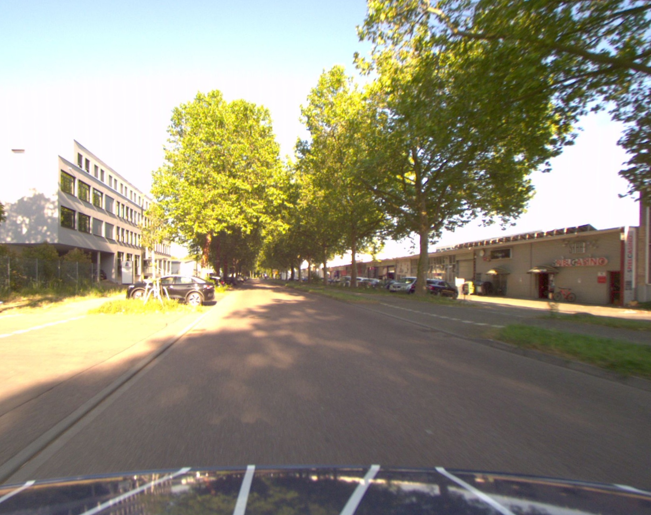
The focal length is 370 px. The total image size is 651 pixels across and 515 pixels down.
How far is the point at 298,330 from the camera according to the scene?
9057 mm

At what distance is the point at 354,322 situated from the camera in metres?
10.7

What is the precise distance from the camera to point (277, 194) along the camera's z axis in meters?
27.2

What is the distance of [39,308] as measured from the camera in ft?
45.3

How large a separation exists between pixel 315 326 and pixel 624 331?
5907mm

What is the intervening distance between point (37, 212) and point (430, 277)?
34.3 metres

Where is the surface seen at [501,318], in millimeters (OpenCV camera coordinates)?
(4431, 1644, 10709)

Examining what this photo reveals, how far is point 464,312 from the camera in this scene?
12.8 m

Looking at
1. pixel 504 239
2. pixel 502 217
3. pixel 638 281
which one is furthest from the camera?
pixel 504 239

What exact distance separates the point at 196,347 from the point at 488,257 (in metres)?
40.1

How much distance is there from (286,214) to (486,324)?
21850 millimetres

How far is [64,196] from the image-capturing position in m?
30.3

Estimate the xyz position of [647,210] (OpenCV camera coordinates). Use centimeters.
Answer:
(1964, -275, 2810)

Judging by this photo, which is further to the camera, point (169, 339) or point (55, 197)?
point (55, 197)

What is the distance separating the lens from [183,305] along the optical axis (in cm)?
1644

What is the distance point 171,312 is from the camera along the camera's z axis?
14.8m

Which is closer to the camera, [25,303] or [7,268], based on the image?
[25,303]

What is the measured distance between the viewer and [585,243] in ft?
106

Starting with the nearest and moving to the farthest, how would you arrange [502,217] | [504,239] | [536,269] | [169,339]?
1. [169,339]
2. [502,217]
3. [536,269]
4. [504,239]

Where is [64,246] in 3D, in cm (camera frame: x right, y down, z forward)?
(-2644, -121, 3276)

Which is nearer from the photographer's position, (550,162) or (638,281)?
(550,162)

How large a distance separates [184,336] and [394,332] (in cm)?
561

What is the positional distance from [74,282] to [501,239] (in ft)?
129
